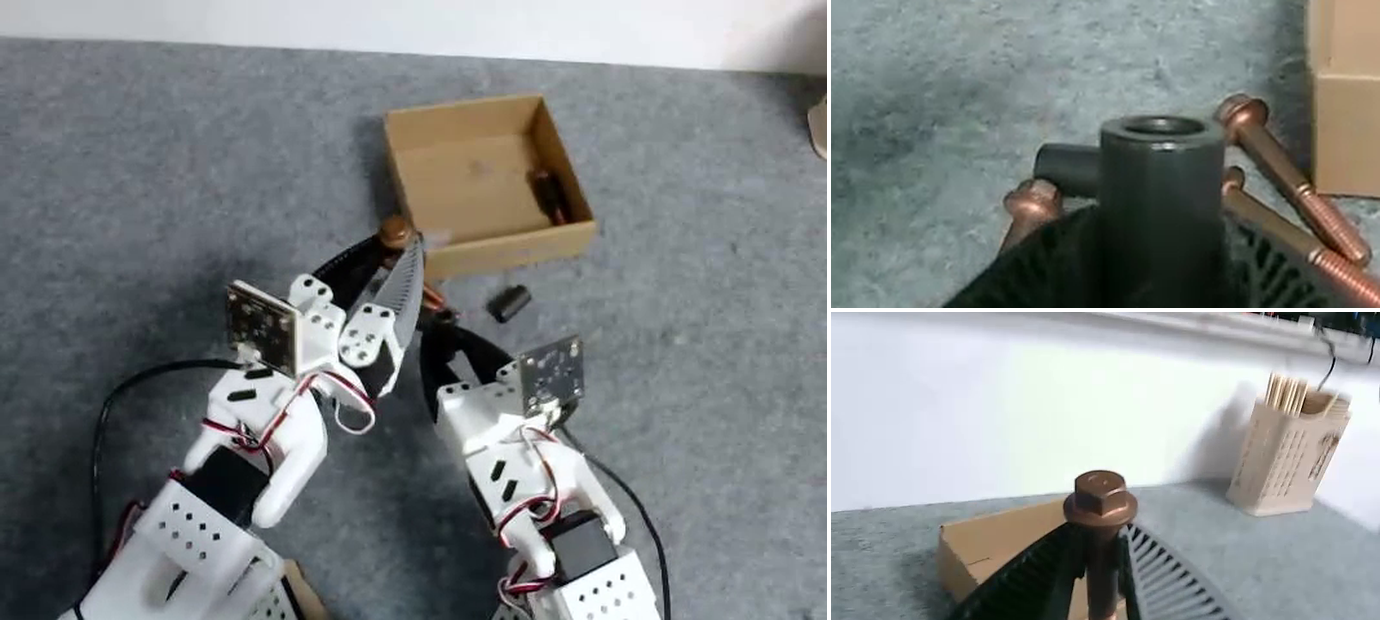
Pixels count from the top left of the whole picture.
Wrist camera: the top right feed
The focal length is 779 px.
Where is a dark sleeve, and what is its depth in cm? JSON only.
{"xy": [1060, 170], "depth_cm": 26.0}
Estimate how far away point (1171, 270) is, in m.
0.10
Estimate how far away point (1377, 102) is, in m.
0.21
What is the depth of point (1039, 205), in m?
0.25
